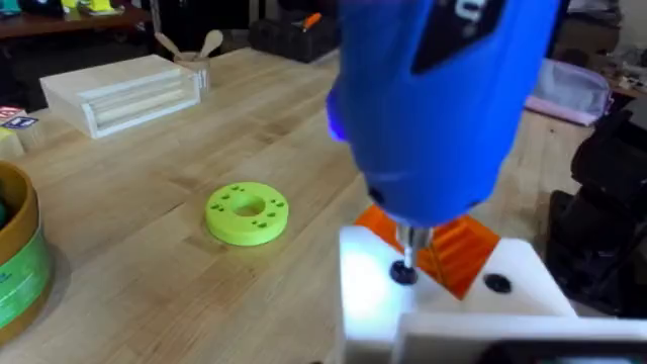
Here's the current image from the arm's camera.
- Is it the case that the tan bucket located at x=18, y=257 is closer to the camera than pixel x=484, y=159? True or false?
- False
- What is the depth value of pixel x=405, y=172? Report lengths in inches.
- Around 3.2 inches
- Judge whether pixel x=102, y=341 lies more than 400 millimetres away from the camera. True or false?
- False
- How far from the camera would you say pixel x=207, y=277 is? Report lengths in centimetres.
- Around 35.2 centimetres
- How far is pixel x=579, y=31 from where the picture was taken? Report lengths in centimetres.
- Around 182.0 centimetres
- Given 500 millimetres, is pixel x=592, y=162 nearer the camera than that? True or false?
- True
